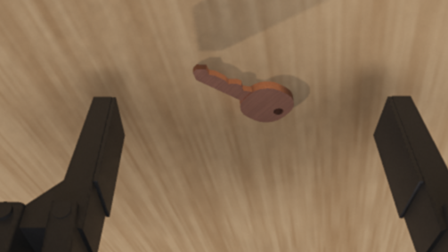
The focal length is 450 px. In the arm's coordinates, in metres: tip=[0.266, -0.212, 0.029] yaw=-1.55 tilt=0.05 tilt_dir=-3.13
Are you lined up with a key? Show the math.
Key: pixel (251, 98)
Going straight down, the gripper lands at: (246, 73)
Gap right in the picture ≈ 0.002 m
Gap up in the picture ≈ -0.010 m
Picture right, in the arm's axes = (cos(yaw), sin(yaw)) = (cos(-1.55), sin(-1.55)) = (0.021, -1.000)
Picture up, in the arm's axes = (-sin(yaw), cos(yaw)) = (1.000, 0.021)
Move = gap right * picture right + gap up * picture up = 0.002 * (0.021, -1.000) + (-0.010) * (1.000, 0.021) = (-0.010, -0.002) m
New position = tip + move = (0.266, -0.212) + (-0.010, -0.002) = (0.256, -0.214) m
Distance to move = sqrt((-0.010)^2 + (-0.002)^2) = 0.010 m
Lined up (within 0.02 m)? 0.010 < 0.02, so yes
